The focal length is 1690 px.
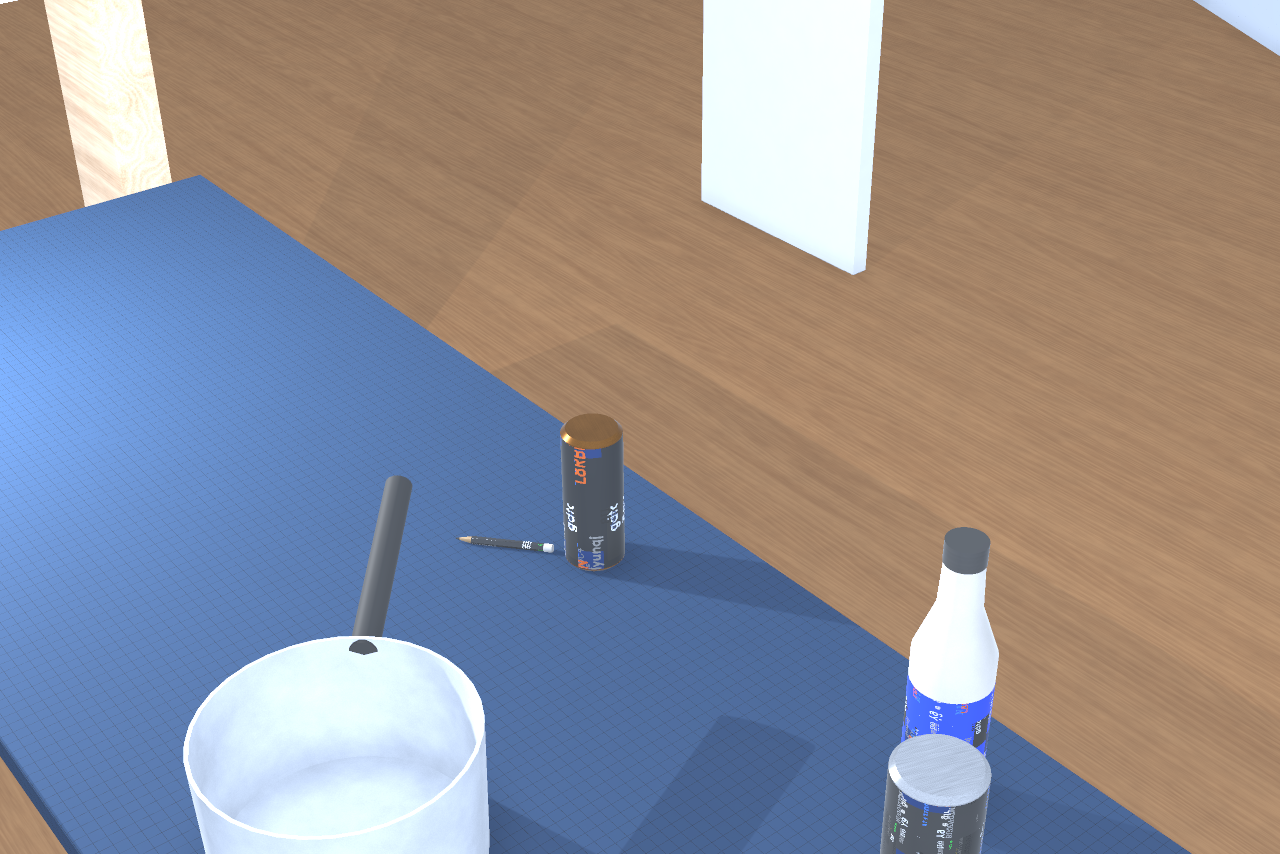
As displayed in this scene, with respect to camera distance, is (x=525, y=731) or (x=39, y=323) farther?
(x=39, y=323)

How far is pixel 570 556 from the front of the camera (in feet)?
4.832

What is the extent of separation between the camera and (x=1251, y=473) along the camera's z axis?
3050 millimetres

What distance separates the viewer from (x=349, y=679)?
1236mm

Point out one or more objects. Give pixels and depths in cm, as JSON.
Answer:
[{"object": "bottle", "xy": [955, 650], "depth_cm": 113.6}, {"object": "pencil", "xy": [508, 543], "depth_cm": 150.0}]

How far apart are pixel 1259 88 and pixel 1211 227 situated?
0.967 metres

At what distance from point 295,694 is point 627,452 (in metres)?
1.918

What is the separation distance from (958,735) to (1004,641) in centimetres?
153.3

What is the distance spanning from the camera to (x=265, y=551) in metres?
1.503

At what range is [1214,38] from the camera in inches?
197.62

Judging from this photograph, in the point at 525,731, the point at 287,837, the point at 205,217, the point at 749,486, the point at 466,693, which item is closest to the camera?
the point at 287,837

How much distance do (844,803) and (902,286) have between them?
255.2 centimetres

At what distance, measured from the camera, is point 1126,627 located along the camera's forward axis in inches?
105.53

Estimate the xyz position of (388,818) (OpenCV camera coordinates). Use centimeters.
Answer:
(-18.1, 28.2, 121.9)

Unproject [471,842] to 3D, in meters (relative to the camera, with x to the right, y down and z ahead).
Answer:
(-0.113, 0.280, 1.138)

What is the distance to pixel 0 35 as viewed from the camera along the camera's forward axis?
16.853 ft

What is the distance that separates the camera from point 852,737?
1.292 metres

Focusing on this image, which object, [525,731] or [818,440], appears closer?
[525,731]
